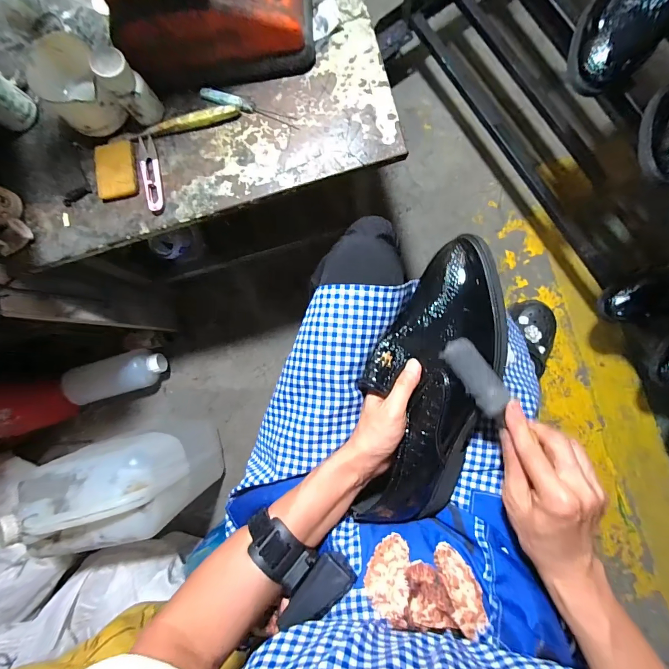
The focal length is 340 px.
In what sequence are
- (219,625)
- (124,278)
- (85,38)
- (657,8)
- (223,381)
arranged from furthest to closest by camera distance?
(223,381)
(124,278)
(85,38)
(657,8)
(219,625)

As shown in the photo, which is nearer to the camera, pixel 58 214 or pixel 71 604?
pixel 58 214

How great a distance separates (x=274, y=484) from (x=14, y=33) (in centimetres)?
64.7

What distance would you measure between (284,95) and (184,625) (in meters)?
0.564

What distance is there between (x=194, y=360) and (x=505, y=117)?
0.946 m

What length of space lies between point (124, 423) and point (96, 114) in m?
0.659

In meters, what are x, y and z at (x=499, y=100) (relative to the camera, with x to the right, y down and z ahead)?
(0.390, -0.553, 0.793)

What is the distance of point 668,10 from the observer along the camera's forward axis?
1.208ft

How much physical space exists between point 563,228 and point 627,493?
0.592 m

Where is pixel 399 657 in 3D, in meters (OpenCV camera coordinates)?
(0.042, 0.209, 0.218)

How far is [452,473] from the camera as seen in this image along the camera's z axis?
337mm

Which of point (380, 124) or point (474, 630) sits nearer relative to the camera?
point (474, 630)

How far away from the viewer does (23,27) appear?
0.432 metres

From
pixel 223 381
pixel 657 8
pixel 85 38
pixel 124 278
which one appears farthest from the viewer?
pixel 223 381

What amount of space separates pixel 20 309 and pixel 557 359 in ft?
3.226

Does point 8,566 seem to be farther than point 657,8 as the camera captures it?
Yes

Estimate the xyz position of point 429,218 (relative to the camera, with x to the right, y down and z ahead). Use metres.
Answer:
(0.224, -0.274, 0.793)

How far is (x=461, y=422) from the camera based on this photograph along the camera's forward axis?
320mm

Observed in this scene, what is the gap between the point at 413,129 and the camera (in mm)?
796

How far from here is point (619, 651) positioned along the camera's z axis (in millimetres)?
246

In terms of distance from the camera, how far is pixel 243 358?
816 mm

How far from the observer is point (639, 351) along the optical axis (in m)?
0.746

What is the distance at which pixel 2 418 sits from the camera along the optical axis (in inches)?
25.69
